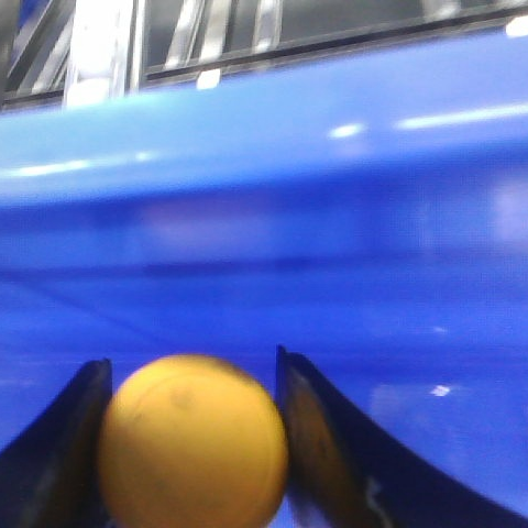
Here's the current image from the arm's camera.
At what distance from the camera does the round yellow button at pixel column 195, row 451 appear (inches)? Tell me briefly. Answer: Its depth is about 3.4 in.
